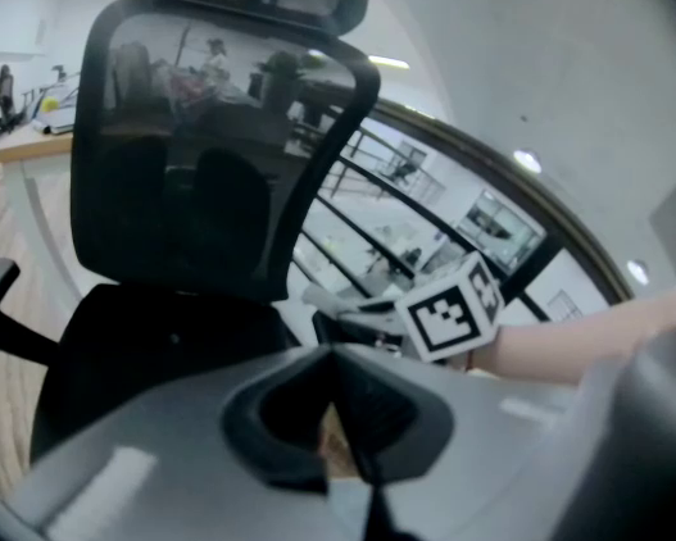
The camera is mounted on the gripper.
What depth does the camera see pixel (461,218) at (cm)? 446.0 centimetres
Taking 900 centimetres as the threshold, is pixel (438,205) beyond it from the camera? no
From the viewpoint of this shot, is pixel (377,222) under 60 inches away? no
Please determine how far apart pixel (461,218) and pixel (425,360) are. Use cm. 550.7 centimetres
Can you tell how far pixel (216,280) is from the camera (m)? 0.350 metres
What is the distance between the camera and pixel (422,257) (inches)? 159.7 inches
